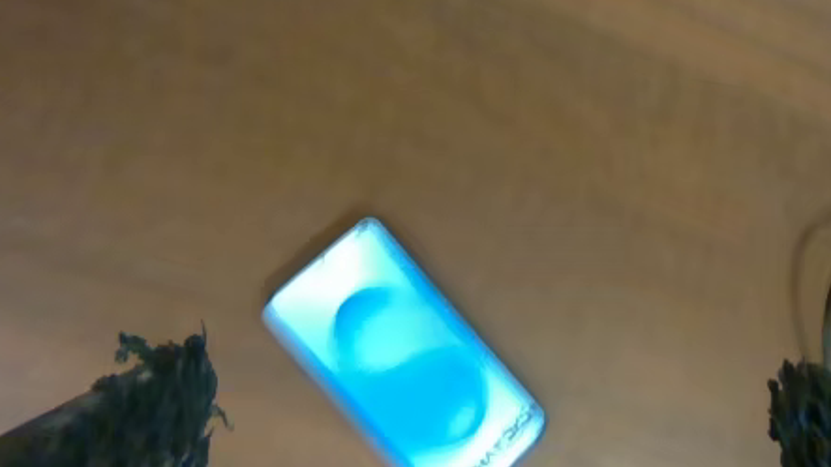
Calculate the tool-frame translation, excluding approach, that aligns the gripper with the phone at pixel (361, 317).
left: 3.2 inches / down: 5.8 inches

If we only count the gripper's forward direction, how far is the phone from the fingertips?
7.8 inches

